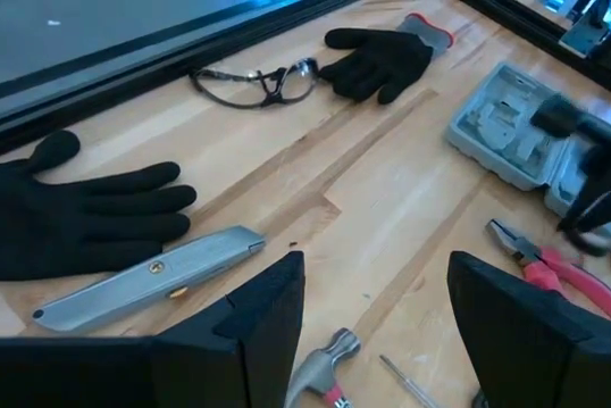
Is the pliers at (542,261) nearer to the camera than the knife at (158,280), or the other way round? the knife
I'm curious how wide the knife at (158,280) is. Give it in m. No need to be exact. 0.03 m
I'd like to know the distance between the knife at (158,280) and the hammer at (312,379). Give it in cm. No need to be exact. 12 cm
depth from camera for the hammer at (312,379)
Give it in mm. 239 mm
